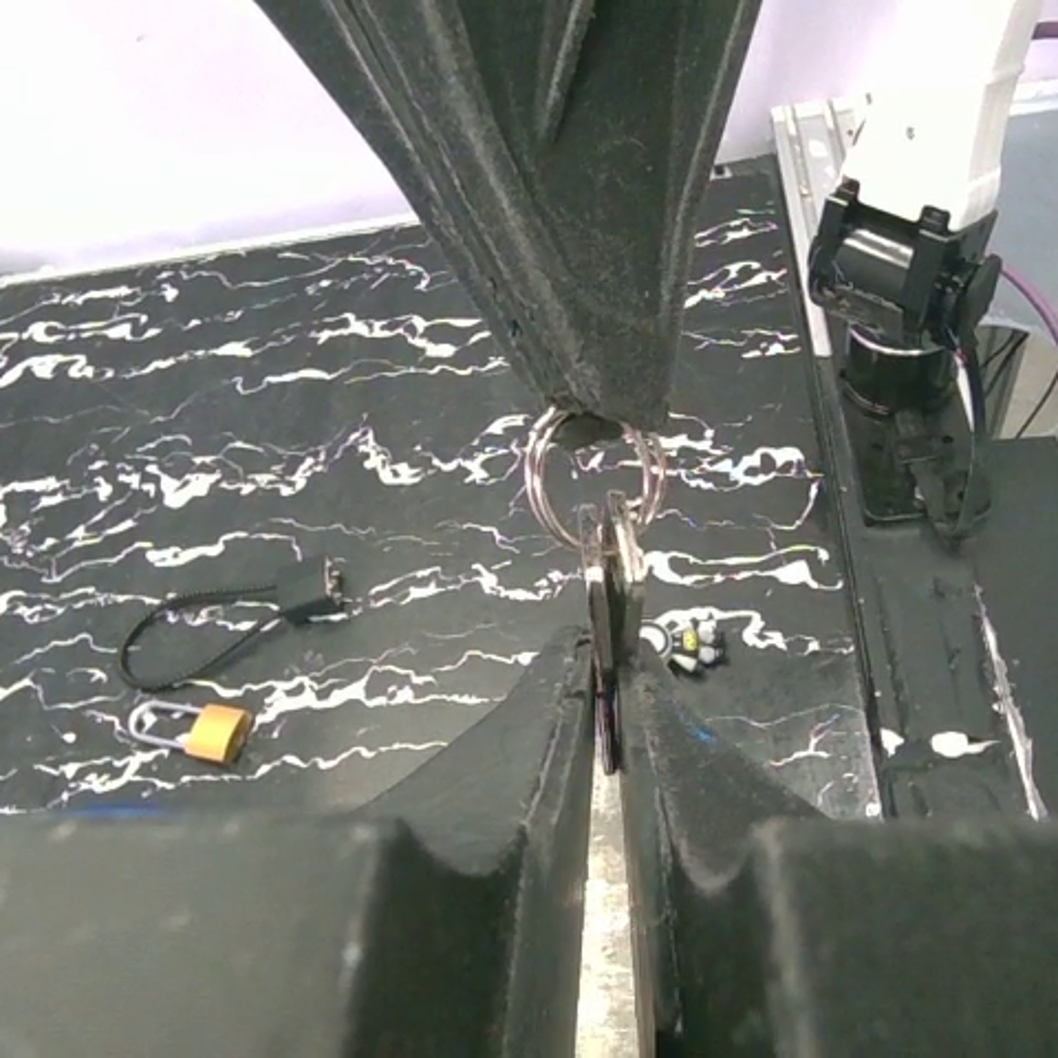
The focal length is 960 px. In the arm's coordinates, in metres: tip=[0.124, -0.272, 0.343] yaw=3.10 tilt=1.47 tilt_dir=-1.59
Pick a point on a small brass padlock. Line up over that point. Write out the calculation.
Small brass padlock: at (217, 737)
Going straight down, the gripper lands at: (713, 988)
Offset right in the picture ≈ -0.261 m
Offset up in the picture ≈ 0.126 m
Picture right, in the arm's axes = (cos(yaw), sin(yaw)) = (cos(3.10), sin(3.10)) = (-0.999, 0.042)
Picture up, in the arm's axes = (-sin(yaw), cos(yaw)) = (-0.042, -0.999)
Move = offset right × picture right + offset up × picture up = -0.261 × (-0.999, 0.042) + 0.126 × (-0.042, -0.999) = (0.255, -0.137) m
Target = tip + move = (0.124, -0.272) + (0.255, -0.137) = (0.379, -0.409) m
Length of the move = √(0.255² + (-0.137)²) = 0.289 m
Lined up already (within 0.02 m)? 0.289 ≥ 0.02, so no
